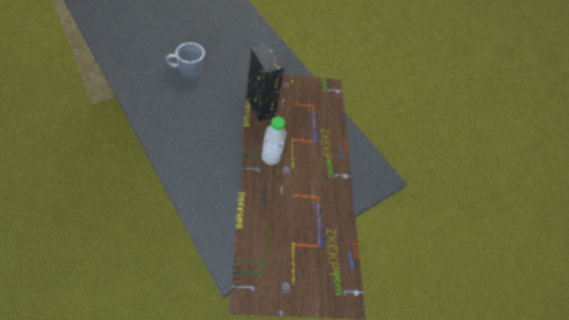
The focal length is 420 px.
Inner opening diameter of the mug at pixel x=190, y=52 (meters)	0.072 meters
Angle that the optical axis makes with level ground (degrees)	57 deg
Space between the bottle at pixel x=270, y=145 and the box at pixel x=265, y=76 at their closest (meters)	0.089 meters
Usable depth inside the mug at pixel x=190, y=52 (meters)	0.058 meters
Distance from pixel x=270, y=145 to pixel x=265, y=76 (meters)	0.165 meters
